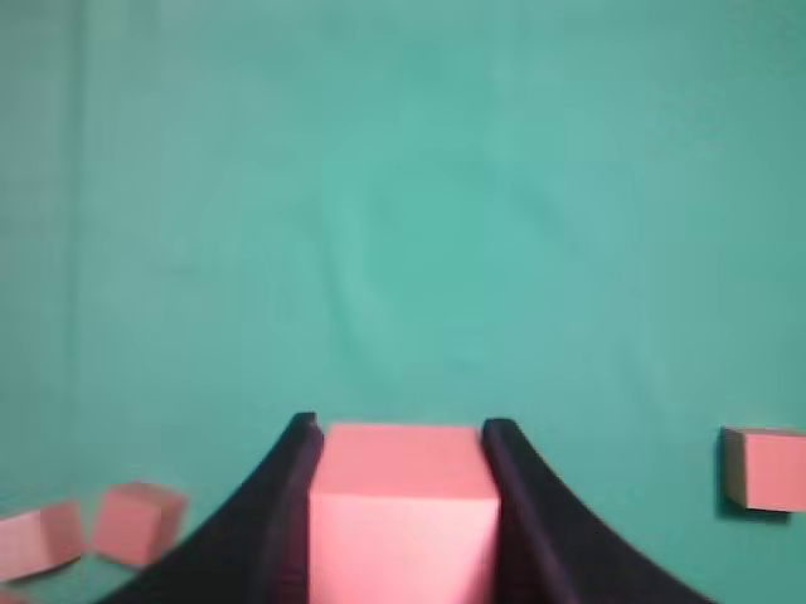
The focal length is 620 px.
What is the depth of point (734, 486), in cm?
28.2
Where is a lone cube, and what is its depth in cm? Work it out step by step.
Pixel: (761, 468)
Edges: (761, 429), (761, 512)
Span in the image = 512 − 429 = 83 px
Physical span ≈ 3.5 cm
Distance = focal length × physical span ÷ span in the image = 620 × 3.5 ÷ 83 = 26.1 cm
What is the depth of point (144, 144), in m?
0.367
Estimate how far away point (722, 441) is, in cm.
29.4
